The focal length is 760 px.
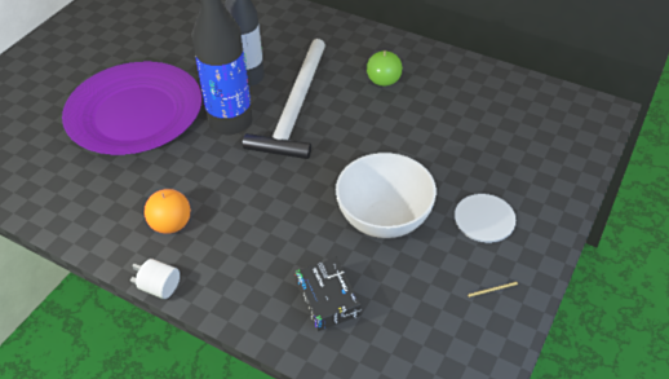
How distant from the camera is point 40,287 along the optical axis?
71.82 inches

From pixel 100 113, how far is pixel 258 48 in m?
0.30

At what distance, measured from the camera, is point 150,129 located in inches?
51.13

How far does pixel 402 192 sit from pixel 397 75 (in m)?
0.26

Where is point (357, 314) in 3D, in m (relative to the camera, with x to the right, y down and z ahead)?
(0.031, 0.170, 1.047)

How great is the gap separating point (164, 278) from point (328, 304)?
0.747 ft

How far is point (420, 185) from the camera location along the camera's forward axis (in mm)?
1161

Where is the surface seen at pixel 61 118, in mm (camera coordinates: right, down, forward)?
(-477, -124, 1329)

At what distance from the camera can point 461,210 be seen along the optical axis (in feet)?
3.83

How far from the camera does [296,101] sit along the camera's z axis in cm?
130.9

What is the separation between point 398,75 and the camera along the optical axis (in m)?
1.34

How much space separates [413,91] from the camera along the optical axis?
53.39 inches

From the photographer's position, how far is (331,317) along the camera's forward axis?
1026 millimetres

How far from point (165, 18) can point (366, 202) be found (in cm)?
62.8
